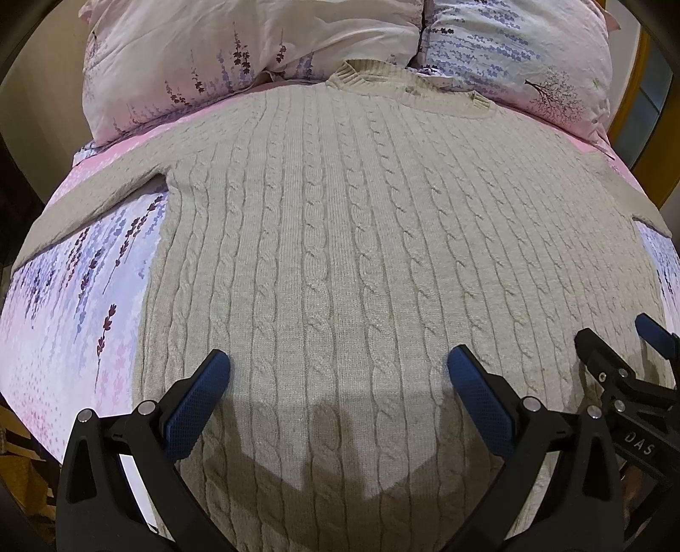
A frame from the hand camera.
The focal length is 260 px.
**Question:** How far from the camera would you say the spot at pixel <344, 227> is?
**Answer:** 13.9 cm

**Question:** How far from the camera would you say the spot at pixel <300, 367> is?
**Answer:** 10.4 cm

**Question:** How far from the camera would you say the spot at pixel <228, 91> is?
**Answer:** 26.5 cm

**Question:** How far from the camera would you say the sweater seen at <340, 255> is?
**Answer:** 13.1 cm

